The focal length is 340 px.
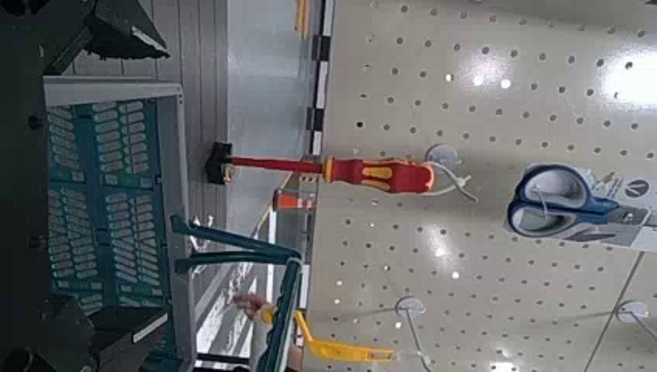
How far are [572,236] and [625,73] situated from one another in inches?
6.90

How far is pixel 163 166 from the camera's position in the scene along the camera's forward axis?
0.958ft

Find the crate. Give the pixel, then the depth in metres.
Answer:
[109, 171], 0.296 metres

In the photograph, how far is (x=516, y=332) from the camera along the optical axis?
45.0cm

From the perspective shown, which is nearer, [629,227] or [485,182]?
[629,227]

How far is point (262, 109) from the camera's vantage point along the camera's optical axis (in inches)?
49.86

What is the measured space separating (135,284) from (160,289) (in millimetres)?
26

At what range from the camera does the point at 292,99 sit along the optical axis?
1940 mm

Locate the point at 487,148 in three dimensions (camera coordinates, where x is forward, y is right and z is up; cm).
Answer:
(36.7, 17.2, 4.6)

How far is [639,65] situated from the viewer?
0.334 meters

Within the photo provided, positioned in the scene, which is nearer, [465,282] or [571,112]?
[571,112]

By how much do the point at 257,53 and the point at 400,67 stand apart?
0.914m

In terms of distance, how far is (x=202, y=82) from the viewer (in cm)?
70.1

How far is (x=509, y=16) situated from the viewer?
1.061ft

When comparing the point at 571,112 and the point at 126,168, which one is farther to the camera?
the point at 571,112

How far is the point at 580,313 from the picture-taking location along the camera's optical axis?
43.6 centimetres

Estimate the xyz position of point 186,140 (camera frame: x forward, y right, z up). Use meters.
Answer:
(0.652, -0.280, 0.097)

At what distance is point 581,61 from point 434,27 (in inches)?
6.00
